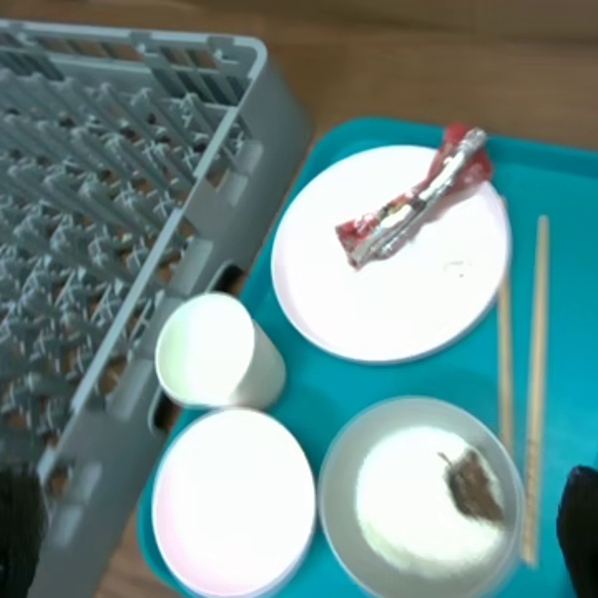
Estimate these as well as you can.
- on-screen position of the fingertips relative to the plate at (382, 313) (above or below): below
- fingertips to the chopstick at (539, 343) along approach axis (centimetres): 25.1
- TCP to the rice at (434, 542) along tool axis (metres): 0.178
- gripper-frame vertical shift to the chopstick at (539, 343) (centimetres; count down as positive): 11.0
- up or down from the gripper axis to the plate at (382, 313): down
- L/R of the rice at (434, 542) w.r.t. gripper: right
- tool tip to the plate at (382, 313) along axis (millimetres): 297
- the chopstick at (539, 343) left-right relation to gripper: right
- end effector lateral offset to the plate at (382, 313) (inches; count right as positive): 2.4
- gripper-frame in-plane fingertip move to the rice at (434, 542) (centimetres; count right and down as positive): 8.6, 21.6
